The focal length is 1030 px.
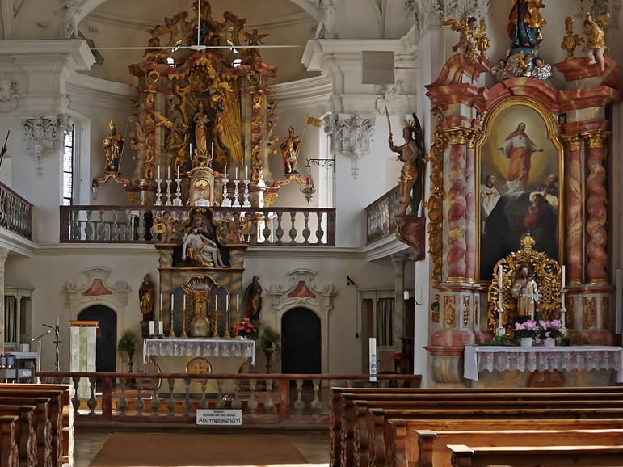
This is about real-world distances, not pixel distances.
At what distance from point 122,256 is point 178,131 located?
4199mm

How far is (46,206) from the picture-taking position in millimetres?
21384

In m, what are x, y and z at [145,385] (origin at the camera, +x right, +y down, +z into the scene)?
(-2.90, 2.65, 17.81)

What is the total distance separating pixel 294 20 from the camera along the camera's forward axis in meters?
24.6

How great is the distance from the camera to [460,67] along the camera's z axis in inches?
527

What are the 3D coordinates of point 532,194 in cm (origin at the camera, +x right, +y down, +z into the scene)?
(287, -52, 1376)

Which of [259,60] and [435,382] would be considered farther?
[259,60]

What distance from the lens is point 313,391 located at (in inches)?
562

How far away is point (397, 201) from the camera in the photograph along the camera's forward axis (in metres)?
19.6

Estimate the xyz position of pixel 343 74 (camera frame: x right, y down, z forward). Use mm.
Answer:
(666, -3404, 22089)

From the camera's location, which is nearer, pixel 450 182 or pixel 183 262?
pixel 450 182

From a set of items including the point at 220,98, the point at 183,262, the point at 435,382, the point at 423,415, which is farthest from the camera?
the point at 220,98

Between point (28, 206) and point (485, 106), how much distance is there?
1106 centimetres

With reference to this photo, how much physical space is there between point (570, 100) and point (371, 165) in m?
8.87

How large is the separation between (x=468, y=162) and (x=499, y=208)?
0.74m

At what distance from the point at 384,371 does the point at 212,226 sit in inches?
178

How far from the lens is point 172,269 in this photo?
19.9m

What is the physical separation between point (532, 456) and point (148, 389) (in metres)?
10.1

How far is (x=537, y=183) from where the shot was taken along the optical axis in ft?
45.2

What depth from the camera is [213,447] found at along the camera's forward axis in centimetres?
1218

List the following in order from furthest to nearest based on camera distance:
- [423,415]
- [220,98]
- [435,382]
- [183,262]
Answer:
[220,98] → [183,262] → [435,382] → [423,415]

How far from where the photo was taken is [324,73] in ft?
73.5

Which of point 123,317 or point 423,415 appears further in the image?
point 123,317
